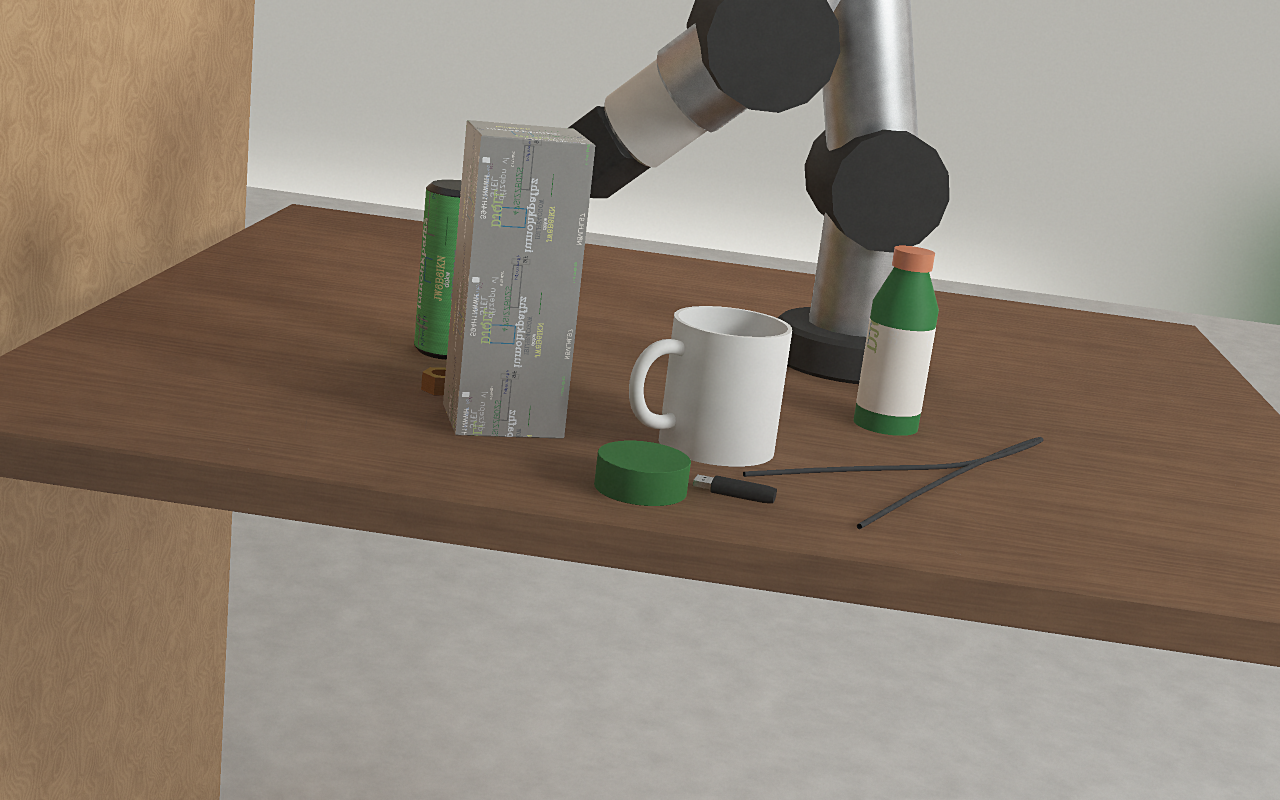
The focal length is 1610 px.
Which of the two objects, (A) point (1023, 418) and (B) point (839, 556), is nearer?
(B) point (839, 556)

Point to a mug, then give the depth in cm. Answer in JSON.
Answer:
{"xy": [718, 385], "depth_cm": 107.5}

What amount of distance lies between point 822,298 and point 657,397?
20.2cm

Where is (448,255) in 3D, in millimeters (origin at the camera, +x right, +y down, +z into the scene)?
(-146, -110, 1230)

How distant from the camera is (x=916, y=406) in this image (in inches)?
47.40

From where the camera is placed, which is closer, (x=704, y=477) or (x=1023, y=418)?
(x=704, y=477)

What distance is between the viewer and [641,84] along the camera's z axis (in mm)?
1215

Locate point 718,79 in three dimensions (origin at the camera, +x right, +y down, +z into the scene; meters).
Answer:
(0.056, -0.230, 1.155)

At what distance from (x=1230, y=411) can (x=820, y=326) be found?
0.364 metres

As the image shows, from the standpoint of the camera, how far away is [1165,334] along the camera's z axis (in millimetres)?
1647

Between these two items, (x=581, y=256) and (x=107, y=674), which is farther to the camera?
(x=107, y=674)

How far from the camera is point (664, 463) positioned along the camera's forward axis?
101.3 centimetres

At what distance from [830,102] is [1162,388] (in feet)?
1.338

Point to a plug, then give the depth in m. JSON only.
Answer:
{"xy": [737, 488], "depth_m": 1.029}

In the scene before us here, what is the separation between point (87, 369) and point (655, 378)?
42.6 centimetres

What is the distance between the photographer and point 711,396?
1.078 metres

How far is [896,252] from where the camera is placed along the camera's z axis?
3.880ft

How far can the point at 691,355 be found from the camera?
1.079 metres

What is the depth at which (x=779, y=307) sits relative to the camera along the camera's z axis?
1563 millimetres
